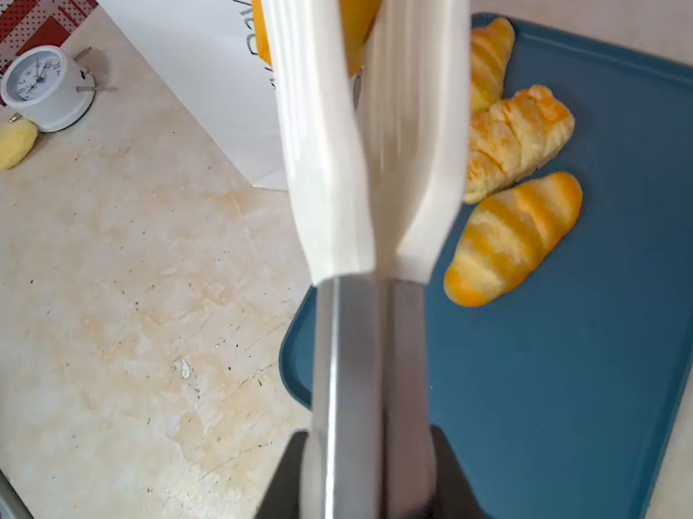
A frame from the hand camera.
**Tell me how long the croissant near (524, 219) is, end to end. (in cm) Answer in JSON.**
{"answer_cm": 12.7}

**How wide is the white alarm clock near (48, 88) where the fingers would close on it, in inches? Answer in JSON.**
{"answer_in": 3.9}

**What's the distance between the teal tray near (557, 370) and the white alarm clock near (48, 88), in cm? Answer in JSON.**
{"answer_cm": 57.9}

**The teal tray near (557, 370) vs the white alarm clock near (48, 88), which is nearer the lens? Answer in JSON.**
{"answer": "teal tray"}

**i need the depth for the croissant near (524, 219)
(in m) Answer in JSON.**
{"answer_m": 0.357}

